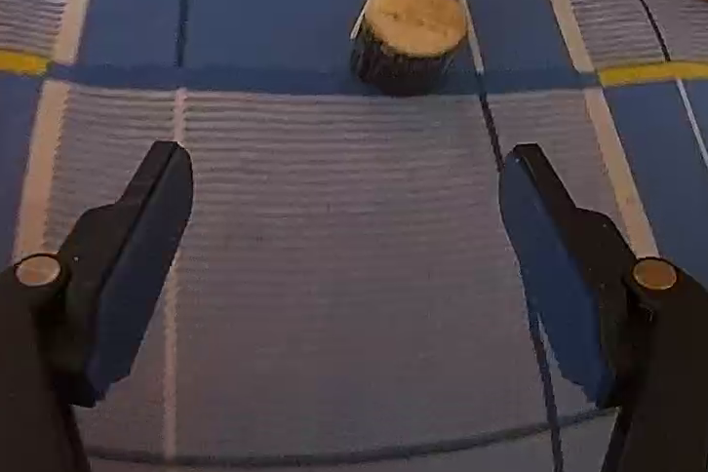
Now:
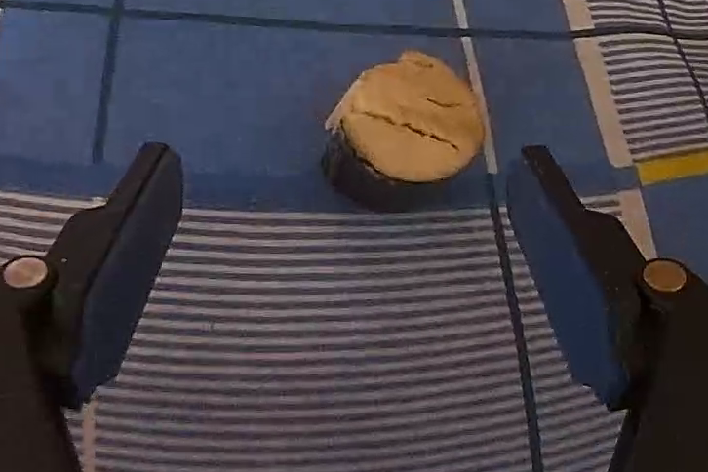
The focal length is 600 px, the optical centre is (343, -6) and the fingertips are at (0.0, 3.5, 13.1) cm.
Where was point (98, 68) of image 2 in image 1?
[177, 1]
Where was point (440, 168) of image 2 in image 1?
[436, 45]
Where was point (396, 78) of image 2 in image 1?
out of view
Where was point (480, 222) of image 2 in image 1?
[471, 105]
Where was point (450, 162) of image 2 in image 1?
[443, 42]
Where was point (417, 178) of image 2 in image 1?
[419, 53]
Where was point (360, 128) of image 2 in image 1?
[376, 20]
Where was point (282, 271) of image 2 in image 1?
[319, 139]
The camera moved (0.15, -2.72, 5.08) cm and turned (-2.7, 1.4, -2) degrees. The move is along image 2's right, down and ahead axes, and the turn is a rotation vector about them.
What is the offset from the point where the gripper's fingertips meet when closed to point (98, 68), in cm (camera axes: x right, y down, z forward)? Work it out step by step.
Match in image 1: (177, 1)
Lens distortion: large, but it has little effect on this depth
With the camera's turn undone = (177, 1) rotated by (2.7, -1.4, 2) degrees = (161, -33)
Parallax in y = -33 - 68 = -101 px
Pixels from centre = -33 - (-6) = -27 px
Depth = (focal length * move down - pixels from centre * move ahead) / parallax = (600 * (-2.72) - (-27) * 5.08) / (-101) = (-1632 - (-137.16)) / (-101) = -1494.84 / (-101) = 14.8 cm
Right of the camera: about -6.4 cm
Down from the camera: about 2.0 cm
From the fingertips = (right, down, depth) - fingertips = (-6.4, 2.0, 14.8) - (0.0, 3.5, 13.1) = (-6.4, -1.5, 1.7) cm
Is that point where the fingertips would close? no
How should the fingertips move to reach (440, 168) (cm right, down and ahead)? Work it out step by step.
Match in image 1: (436, 45)
Lens distortion: small
With the camera's turn undone = (436, 45) rotated by (2.7, -1.4, 2) degrees = (419, 19)
Parallax in y = 19 - 168 = -149 px
Pixels from centre = 19 - (-6) = 25 px
Depth = (focal length * move down - pixels from centre * move ahead) / parallax = (600 * (-2.72) - 25 * 5.08) / (-149) = (-1632 - 127) / (-149) = -1759 / (-149) = 11.8 cm
Right of the camera: about 2.0 cm
Down from the camera: about 3.6 cm
From the fingertips = (right, down, depth) - fingertips = (2.0, 3.6, 11.8) - (0.0, 3.5, 13.1) = (2.0, 0.1, -1.3) cm
Is that point where the fingertips would close? yes
